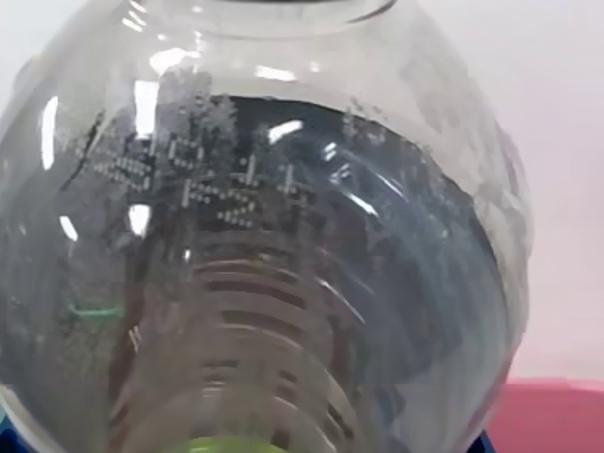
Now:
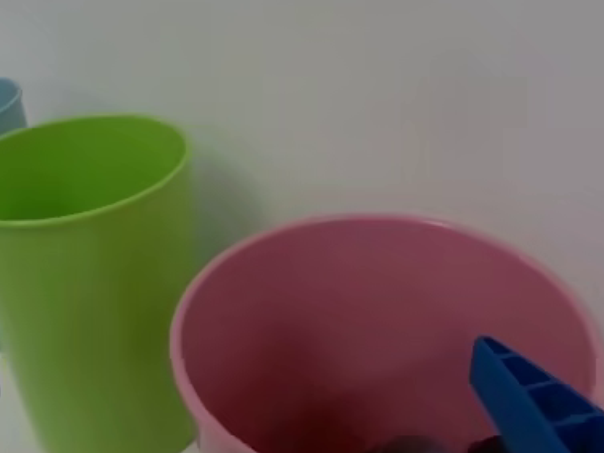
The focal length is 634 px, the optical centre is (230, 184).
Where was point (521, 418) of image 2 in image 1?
on the gripper
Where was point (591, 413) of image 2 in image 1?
on the gripper
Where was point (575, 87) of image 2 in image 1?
out of view
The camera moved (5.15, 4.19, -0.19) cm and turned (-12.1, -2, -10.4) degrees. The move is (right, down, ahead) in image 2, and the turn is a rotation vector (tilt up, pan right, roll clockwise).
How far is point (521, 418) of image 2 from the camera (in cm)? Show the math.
Match in image 1: it moves with the camera, so can't triangulate
Depth by eye ≈ 11.6 cm
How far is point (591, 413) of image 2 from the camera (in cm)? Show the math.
Match in image 1: it moves with the camera, so can't triangulate
Depth by eye ≈ 11.0 cm
